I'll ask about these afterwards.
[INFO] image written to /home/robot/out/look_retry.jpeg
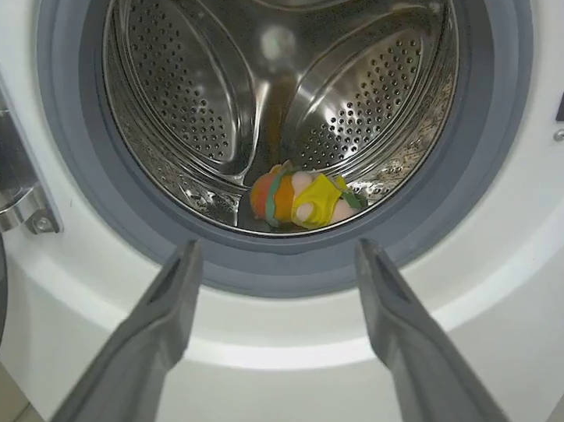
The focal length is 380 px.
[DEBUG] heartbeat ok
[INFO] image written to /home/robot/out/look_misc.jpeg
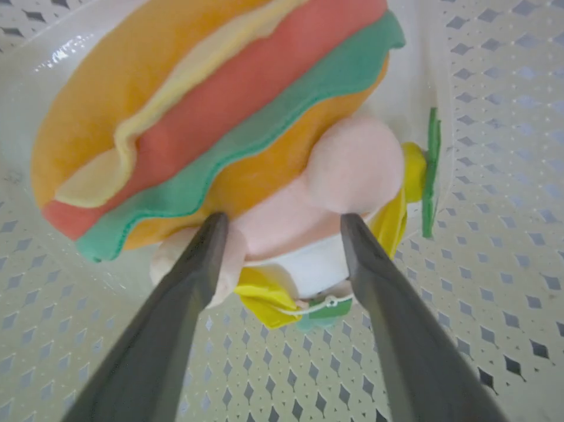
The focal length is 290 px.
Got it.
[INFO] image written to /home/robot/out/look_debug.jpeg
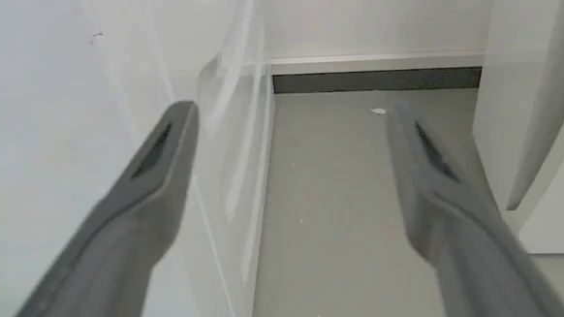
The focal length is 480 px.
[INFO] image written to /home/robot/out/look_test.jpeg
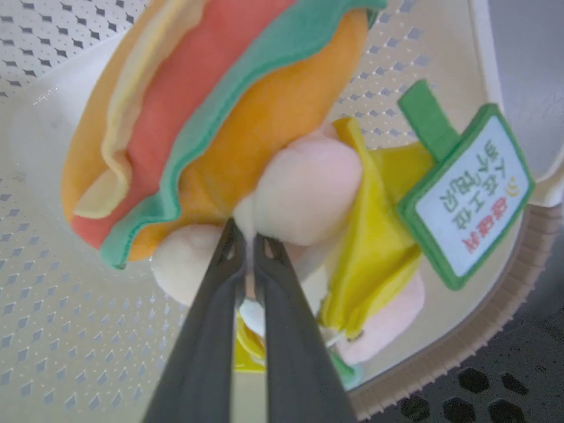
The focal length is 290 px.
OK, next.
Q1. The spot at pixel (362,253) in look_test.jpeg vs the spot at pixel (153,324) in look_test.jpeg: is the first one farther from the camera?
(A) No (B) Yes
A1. A

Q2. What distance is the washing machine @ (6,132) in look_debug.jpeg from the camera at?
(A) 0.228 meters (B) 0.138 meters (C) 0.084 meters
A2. A

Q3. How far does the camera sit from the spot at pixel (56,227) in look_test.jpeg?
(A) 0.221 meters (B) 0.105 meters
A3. A

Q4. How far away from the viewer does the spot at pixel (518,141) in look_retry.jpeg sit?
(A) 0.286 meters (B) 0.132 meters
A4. A

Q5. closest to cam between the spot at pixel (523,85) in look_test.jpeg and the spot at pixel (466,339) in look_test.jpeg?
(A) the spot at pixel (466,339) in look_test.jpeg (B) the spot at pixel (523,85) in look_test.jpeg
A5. A

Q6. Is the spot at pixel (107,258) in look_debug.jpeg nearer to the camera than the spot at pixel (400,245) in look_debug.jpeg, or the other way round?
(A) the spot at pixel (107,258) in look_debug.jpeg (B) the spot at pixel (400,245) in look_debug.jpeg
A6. A

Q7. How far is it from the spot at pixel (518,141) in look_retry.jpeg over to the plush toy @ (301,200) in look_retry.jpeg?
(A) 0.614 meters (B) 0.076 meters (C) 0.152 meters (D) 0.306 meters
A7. D

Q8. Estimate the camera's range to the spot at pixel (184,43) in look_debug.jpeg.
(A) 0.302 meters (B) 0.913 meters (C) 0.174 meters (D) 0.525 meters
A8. A

